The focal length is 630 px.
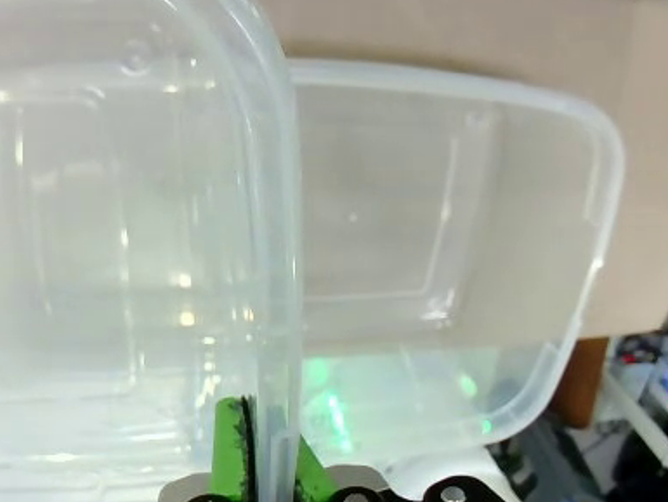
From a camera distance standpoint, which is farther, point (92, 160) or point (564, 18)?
point (564, 18)

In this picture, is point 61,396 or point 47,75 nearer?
point 47,75

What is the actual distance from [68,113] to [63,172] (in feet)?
0.105

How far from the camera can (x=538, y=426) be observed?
1.721 metres

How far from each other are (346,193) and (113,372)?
0.578 ft

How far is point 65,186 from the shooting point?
30.7 cm

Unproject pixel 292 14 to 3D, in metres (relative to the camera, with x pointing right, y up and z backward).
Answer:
(-0.020, 0.130, -0.329)

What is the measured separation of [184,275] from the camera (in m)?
0.339

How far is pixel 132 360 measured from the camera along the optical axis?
346 mm

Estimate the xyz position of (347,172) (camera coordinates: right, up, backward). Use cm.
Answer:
(0.9, 4.7, -37.9)

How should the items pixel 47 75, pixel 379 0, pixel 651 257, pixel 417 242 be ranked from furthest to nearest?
pixel 651 257 → pixel 417 242 → pixel 379 0 → pixel 47 75

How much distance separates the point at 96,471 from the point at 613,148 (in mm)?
332

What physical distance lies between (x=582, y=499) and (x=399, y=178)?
1.418 m

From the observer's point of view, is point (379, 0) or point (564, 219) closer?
point (379, 0)

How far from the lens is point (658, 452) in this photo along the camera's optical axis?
1537 millimetres

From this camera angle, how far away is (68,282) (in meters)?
0.326

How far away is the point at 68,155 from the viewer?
0.301 metres

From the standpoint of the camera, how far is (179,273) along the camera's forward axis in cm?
33.7

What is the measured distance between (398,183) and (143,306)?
172mm

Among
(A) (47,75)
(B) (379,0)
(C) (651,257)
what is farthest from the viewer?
(C) (651,257)

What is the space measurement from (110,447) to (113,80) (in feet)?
0.672

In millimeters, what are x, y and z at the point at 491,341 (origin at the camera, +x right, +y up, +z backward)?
(120, -66, -462)

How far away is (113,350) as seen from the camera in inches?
13.47
